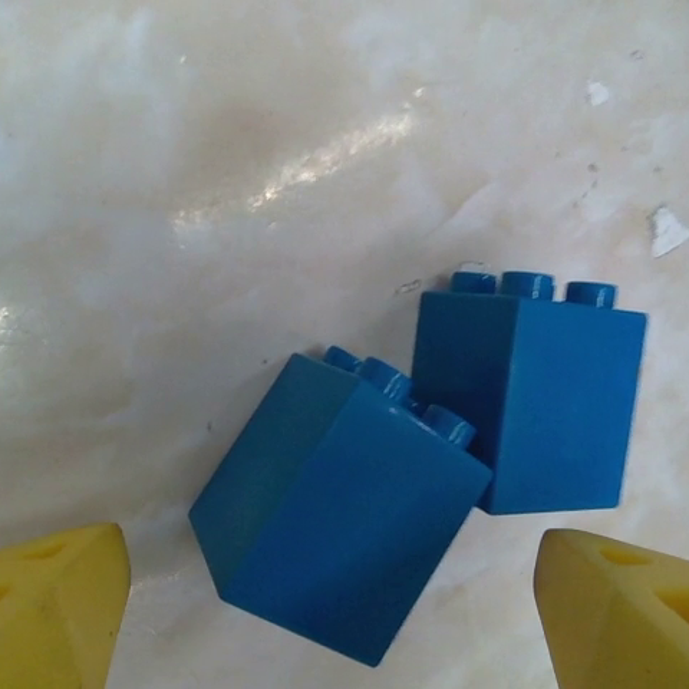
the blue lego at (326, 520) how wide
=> The blue lego at (326, 520) is approximately 4.2 centimetres in width.
